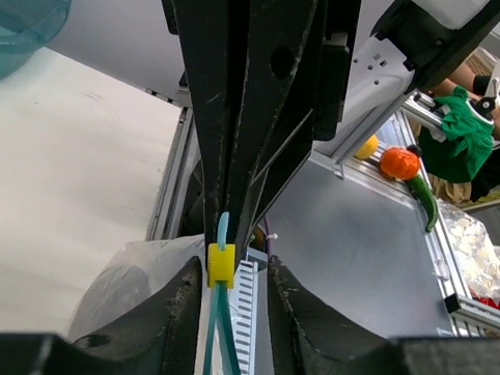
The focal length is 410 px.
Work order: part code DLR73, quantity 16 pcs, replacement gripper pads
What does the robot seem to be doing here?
Opening or closing a zip bag
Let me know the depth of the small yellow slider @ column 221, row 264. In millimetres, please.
133 millimeters
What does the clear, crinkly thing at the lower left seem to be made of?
It seems to be made of thin, see-through plastic.
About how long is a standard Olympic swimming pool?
50 metres
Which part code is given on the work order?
DLR73
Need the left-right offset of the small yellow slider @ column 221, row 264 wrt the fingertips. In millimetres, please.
left: 4 millimeters
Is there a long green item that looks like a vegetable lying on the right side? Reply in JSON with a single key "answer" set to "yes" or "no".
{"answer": "yes"}
